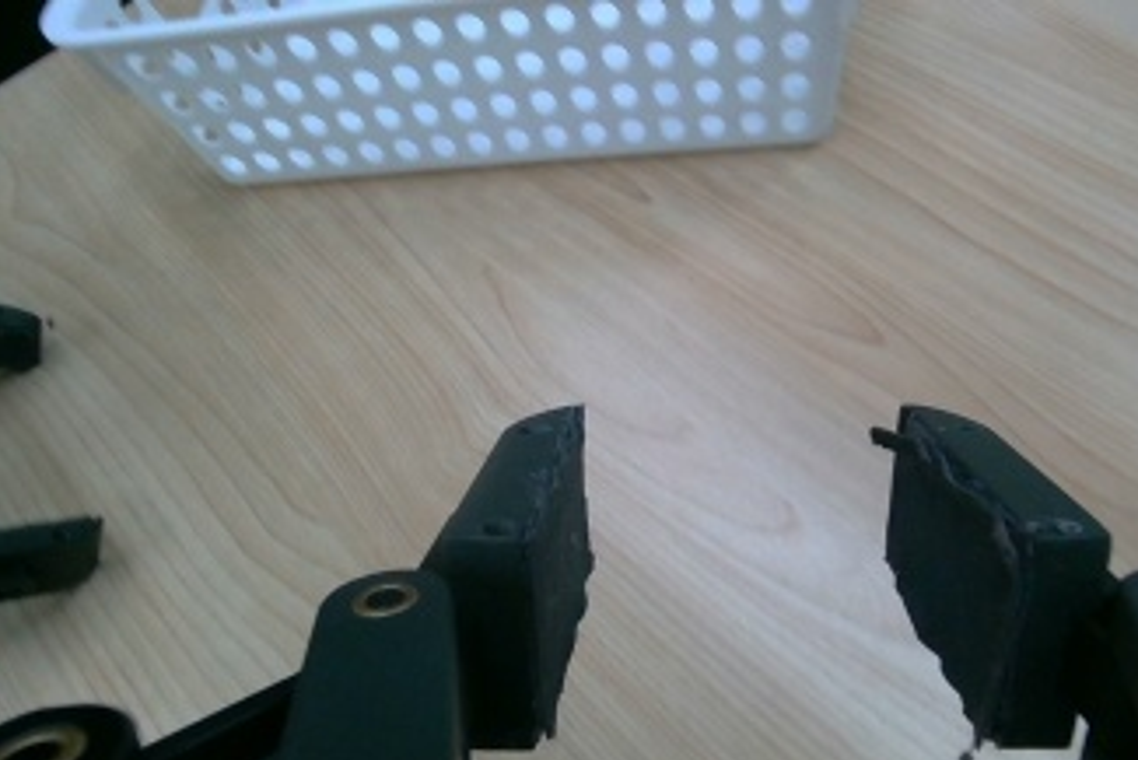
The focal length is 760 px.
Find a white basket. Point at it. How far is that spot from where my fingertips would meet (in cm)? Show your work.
Where the fingertips would meet: pixel (738, 464), depth: about 11.2 cm
White basket: pixel (309, 89), depth: about 25.6 cm
Forward = object depth - fingertip depth = 25.6 - 11.2 = 14.4 cm
Right of the fingertips: about -13.4 cm
Down from the fingertips: about -11.9 cm
Total distance = sqrt(forward^2 + right^2 + down^2) = sqrt(14.4^2 + (-13.4)^2 + (-11.9)^2) = 23.0 cm
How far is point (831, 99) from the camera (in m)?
0.251
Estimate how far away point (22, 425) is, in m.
0.268
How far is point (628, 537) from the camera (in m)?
0.216
